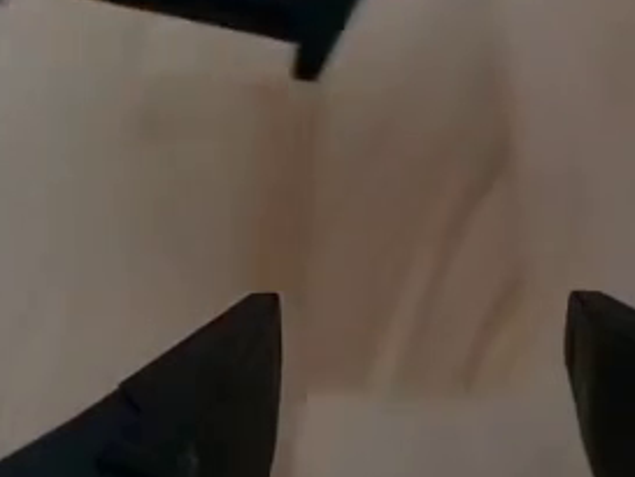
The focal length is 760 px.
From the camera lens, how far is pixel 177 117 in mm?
181

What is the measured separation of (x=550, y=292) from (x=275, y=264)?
5.7 cm

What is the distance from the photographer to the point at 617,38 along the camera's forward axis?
184 millimetres

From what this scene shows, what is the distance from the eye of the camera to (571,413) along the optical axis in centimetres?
14.0

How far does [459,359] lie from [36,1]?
0.489 ft

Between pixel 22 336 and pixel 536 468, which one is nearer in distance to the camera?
pixel 536 468

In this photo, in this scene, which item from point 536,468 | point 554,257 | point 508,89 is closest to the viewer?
point 536,468

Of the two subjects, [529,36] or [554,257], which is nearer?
[554,257]

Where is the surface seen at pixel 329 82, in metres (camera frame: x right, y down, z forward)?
(0.003, -0.038, 0.183)

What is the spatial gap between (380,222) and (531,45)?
6.4 centimetres

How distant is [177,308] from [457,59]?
0.298ft

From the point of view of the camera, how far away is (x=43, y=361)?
15.3 cm

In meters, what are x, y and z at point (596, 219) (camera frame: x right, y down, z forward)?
(0.060, -0.004, 0.159)

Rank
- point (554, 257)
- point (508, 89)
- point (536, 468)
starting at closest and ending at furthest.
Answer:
point (536, 468) < point (554, 257) < point (508, 89)

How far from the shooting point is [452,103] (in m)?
0.177

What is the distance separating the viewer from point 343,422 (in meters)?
0.142

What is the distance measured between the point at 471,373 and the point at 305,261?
41mm

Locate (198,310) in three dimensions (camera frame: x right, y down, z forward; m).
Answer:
(-0.024, 0.014, 0.156)

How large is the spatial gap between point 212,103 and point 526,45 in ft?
0.261

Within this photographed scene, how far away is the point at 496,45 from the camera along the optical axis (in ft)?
0.609

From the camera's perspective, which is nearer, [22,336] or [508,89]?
[22,336]

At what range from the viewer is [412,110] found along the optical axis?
0.177 metres

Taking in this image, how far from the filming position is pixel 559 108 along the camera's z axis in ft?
0.573
